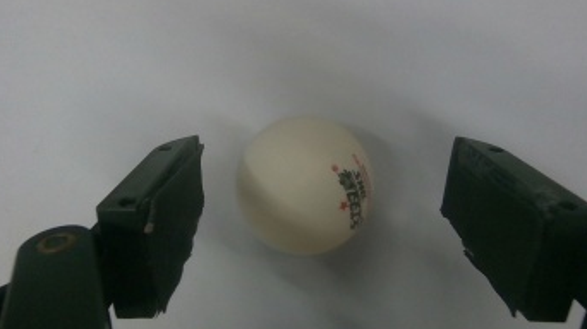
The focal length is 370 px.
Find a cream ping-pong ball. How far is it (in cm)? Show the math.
Location: (306, 172)
Opposite edges: (304, 117), (304, 254)
Span in pixels = 254 - 117 = 137 px
True span ≈ 3.7 cm
Distance from the camera = focal length × true span / span in pixels = 370 × 3.7 / 137 = 10.0 cm
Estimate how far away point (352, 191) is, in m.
0.09
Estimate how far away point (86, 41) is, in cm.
14.3
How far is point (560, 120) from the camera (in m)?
0.14
